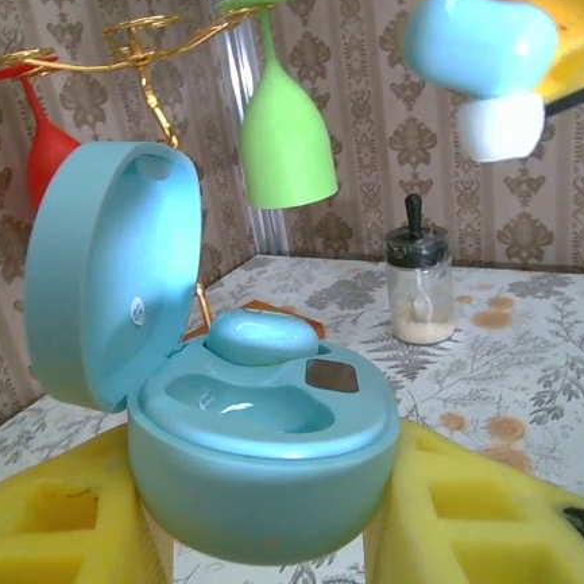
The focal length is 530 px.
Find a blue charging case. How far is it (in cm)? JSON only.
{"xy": [120, 220], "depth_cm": 8.3}
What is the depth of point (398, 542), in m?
0.062
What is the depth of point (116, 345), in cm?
8.0
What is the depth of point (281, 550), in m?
0.062
